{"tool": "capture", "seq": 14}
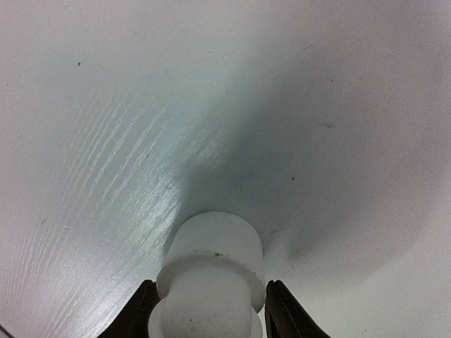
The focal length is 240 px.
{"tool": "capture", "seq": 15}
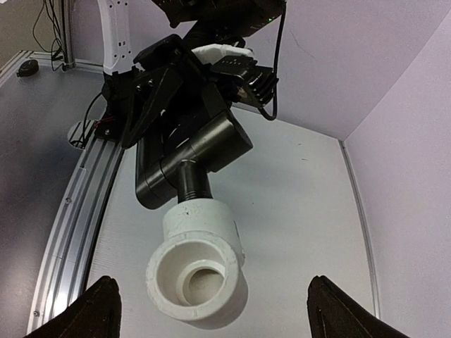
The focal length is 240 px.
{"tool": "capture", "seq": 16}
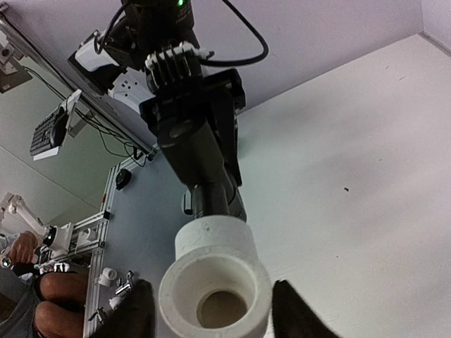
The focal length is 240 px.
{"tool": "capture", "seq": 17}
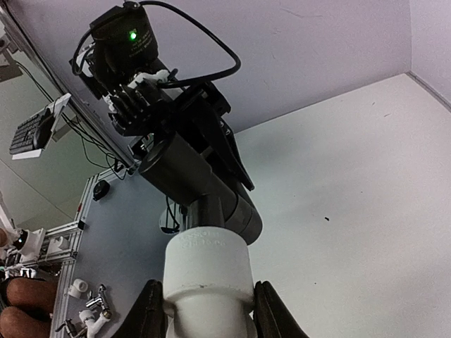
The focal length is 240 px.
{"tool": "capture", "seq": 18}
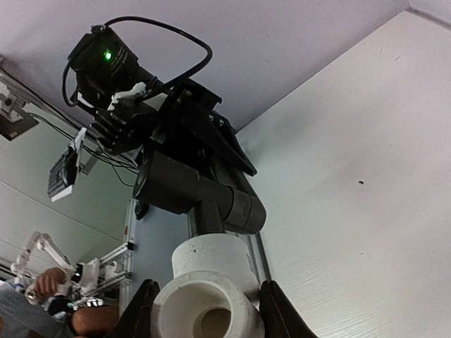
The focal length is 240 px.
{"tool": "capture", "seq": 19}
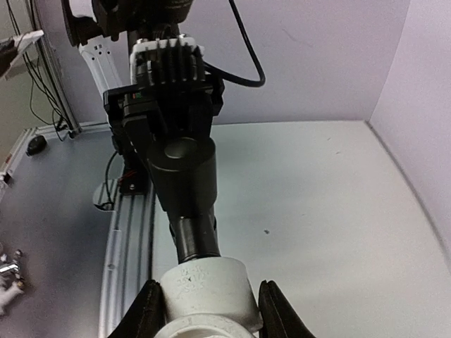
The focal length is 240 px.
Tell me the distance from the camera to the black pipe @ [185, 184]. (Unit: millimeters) 99 mm
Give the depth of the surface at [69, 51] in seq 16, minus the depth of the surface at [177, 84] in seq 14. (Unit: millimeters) 459 mm
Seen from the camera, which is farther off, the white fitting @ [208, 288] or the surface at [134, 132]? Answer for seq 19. the surface at [134, 132]
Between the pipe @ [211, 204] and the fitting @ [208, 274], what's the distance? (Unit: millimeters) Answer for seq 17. 47 mm
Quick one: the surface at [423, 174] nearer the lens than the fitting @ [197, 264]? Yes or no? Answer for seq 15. no
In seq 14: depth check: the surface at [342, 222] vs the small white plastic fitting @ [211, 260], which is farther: the surface at [342, 222]
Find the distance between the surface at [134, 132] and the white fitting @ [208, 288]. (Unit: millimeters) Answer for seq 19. 132 mm
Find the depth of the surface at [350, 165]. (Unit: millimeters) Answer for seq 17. 505 mm
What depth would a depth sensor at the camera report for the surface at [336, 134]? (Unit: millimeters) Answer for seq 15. 865 mm
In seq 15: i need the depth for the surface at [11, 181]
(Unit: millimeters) 412 mm
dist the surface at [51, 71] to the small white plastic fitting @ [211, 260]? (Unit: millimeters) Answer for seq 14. 102 mm
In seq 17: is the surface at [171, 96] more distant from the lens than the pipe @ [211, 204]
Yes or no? yes
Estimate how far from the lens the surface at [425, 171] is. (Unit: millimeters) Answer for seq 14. 83 mm
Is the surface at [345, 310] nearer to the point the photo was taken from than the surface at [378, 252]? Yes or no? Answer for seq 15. yes
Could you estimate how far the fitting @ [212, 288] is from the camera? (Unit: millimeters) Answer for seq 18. 78 mm
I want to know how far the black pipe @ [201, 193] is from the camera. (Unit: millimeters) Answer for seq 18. 134 mm
